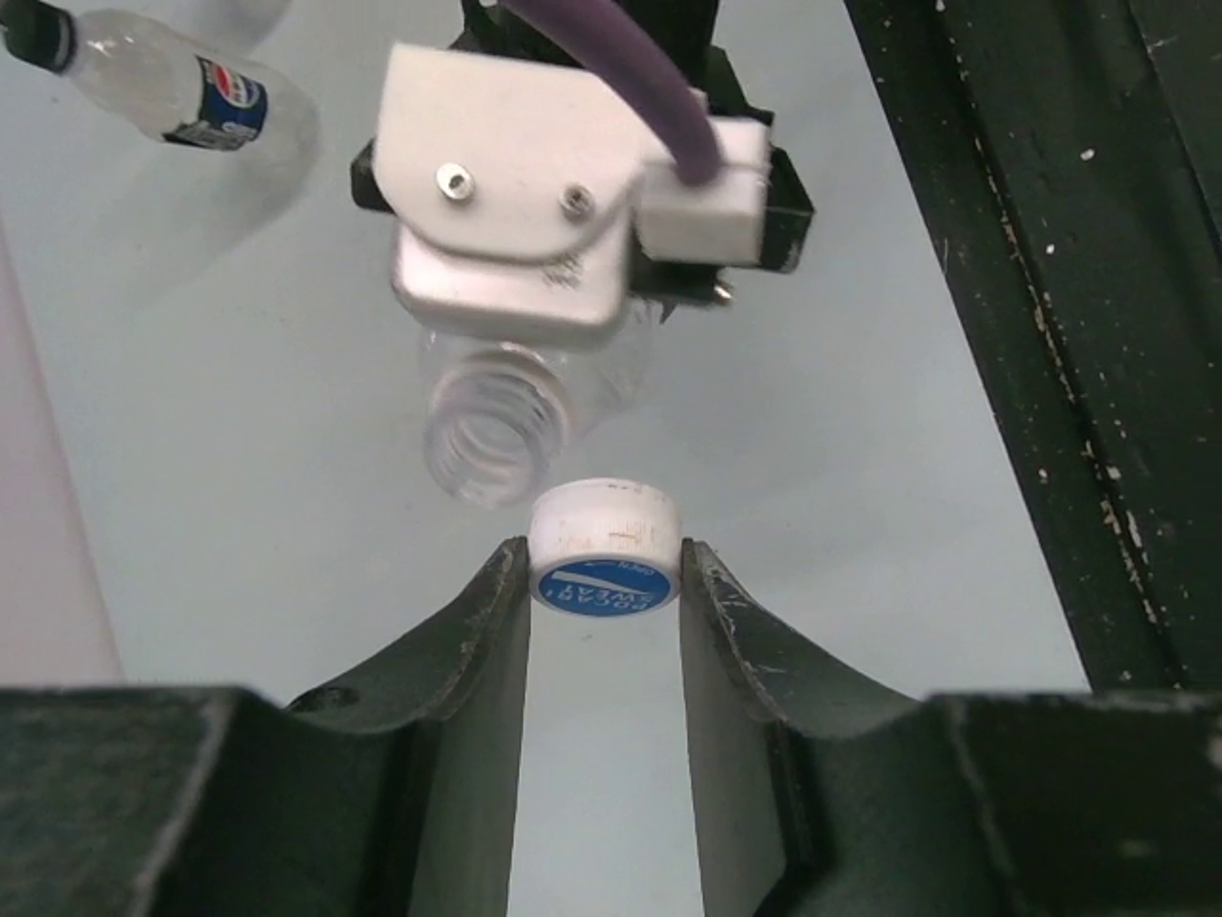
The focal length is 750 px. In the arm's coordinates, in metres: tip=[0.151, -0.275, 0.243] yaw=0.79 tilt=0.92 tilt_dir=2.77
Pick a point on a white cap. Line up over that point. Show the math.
White cap: pixel (604, 533)
Spot straight below the gripper: (838, 472)
Gap right in the image ≈ 0.009 m (measured in the arm's xy plane; from this camera angle, the point appears left of the landing spot)
Gap up in the image ≈ 0.007 m (measured in the arm's xy plane; from this camera angle, the point appears below the landing spot)
Image right, in the arm's axes = (cos(yaw), sin(yaw)) = (cos(0.79), sin(0.79)) = (0.704, 0.710)
Image up, in the arm's axes = (-sin(yaw), cos(yaw)) = (-0.710, 0.704)
Move = gap right * image right + gap up * image up = 0.009 * (0.704, 0.710) + 0.007 * (-0.710, 0.704) = (0.001, 0.011) m
Goal = tip + move = (0.151, -0.275) + (0.001, 0.011) = (0.152, -0.264) m
Length of the move = sqrt(0.001^2 + 0.011^2) = 0.011 m
Lined up already (within 0.02 m)? 0.011 < 0.02, so yes
